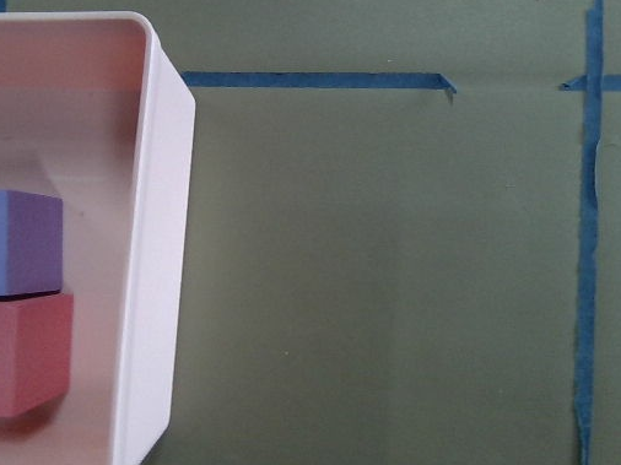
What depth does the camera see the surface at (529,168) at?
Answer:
Close to 35.1 centimeters.
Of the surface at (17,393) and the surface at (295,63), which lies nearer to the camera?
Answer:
Should be the surface at (17,393).
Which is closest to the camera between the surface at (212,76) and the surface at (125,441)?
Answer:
The surface at (125,441) is nearer.
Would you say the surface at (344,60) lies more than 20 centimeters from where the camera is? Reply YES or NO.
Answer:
YES
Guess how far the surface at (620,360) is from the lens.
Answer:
The depth is 34.2 centimeters.
